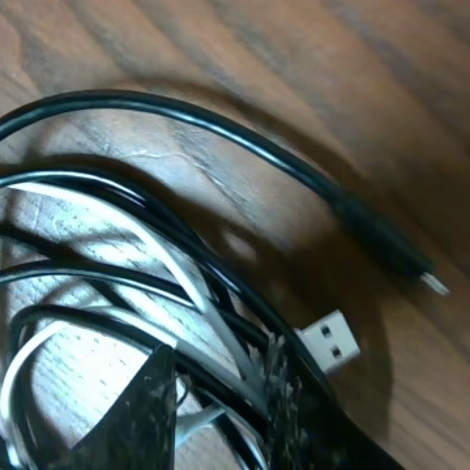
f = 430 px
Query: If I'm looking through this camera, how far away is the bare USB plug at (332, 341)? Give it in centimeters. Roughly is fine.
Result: 10 centimeters
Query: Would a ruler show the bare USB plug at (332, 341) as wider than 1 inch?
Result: no
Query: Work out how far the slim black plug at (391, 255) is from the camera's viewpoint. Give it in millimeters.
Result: 101 millimeters
